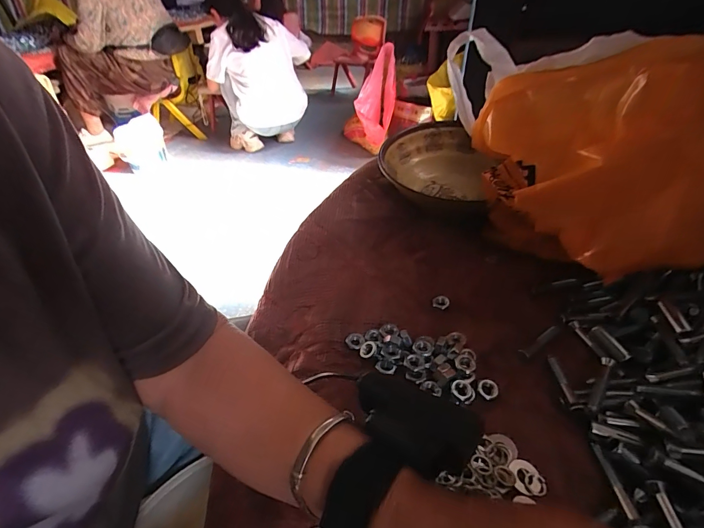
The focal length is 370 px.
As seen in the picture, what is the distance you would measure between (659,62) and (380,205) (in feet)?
0.947

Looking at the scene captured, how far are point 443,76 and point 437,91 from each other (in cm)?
6.0

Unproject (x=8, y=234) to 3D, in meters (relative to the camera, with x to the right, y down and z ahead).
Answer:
(-0.157, -0.014, 0.165)

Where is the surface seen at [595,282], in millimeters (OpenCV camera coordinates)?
(245, 19, 386)

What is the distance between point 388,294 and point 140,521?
12.85 inches

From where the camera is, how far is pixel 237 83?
175.9cm

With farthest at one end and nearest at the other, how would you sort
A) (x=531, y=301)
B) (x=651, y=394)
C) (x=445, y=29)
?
(x=445, y=29)
(x=531, y=301)
(x=651, y=394)

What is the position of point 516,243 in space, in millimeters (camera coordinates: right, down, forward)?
(178, -22, 411)

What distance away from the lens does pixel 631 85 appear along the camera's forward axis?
246 millimetres

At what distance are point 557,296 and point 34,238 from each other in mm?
410

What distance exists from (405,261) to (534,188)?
14.8 centimetres

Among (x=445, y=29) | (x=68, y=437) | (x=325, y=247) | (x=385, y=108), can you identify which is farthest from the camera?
(x=445, y=29)

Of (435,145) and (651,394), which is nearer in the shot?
(651,394)

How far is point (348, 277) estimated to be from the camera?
1.311 ft

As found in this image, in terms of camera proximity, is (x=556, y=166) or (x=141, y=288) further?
(x=556, y=166)

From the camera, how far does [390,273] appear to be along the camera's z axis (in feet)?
1.301

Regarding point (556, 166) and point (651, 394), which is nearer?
point (651, 394)

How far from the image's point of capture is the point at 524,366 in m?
0.314

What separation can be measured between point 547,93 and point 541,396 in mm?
232

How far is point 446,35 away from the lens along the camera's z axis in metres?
2.086

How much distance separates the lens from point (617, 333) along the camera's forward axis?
1.123 ft

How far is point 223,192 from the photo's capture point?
6.583 feet

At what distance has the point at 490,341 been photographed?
0.333 meters
